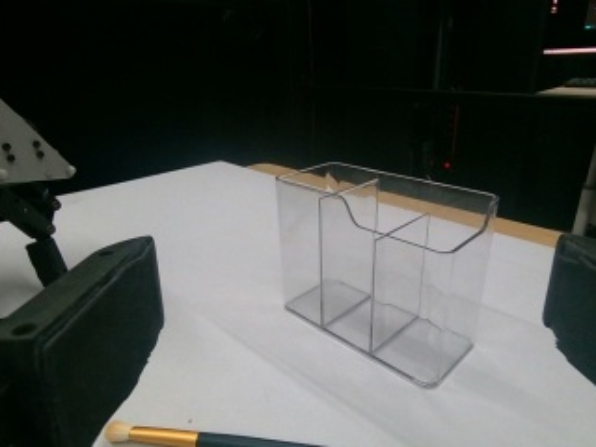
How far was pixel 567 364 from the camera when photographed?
0.782ft

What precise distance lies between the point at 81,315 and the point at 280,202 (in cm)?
21.2

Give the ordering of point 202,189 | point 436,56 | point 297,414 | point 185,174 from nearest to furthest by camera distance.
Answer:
point 297,414, point 202,189, point 185,174, point 436,56

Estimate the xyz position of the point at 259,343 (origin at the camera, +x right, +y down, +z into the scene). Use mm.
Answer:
(-25, 80, 272)

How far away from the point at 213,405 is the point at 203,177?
48.1 cm

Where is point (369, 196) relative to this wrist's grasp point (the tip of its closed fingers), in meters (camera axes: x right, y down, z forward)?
(0.036, -0.025, 0.167)

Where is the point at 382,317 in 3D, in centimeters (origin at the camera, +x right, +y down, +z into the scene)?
(4.9, 5.5, 23.4)

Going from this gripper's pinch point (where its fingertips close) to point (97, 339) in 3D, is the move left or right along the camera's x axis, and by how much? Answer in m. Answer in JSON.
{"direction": "left", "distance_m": 0.047}

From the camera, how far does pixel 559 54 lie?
139.6 centimetres

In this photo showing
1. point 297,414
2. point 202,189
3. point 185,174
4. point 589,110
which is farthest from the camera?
point 589,110

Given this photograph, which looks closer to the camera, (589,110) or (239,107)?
(589,110)

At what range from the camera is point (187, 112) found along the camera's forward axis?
1.243 m

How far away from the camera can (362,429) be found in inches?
8.04

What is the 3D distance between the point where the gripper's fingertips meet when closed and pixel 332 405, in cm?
14.3

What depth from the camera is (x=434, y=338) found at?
21.3cm

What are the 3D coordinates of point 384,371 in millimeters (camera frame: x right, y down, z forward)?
(52, 90, 242)

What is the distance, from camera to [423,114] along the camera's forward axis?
1882 millimetres

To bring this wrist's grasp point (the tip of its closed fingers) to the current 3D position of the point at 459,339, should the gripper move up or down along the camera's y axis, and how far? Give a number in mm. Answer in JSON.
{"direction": "down", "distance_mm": 62}

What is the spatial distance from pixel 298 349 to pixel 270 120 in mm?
1370

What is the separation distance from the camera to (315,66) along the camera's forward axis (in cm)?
154.4

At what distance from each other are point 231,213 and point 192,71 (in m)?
0.880

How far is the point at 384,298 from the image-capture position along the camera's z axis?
228mm

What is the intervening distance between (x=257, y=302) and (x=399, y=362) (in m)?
0.125

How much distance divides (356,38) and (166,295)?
4.729 ft

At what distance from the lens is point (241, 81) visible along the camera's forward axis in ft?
4.560

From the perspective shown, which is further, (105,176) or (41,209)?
(105,176)
